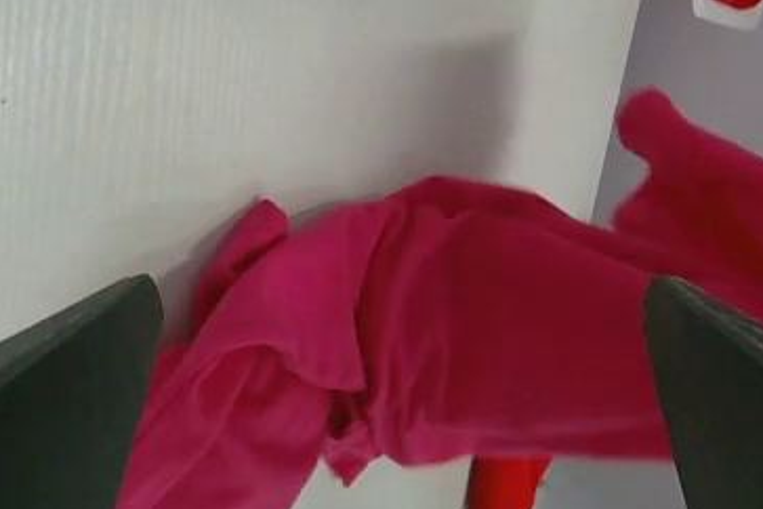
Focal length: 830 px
Along the approach axis only, how far from the fingertips to the pink cloth at (x=440, y=320)? Answer in a sentence. -> Measured along the approach axis, the fingertips are short of the pink cloth at (x=440, y=320) by 11.3 cm.
Is the gripper currently to the right of the pink cloth at (x=440, y=320), so that it must move left? Reply YES or NO. -> NO.
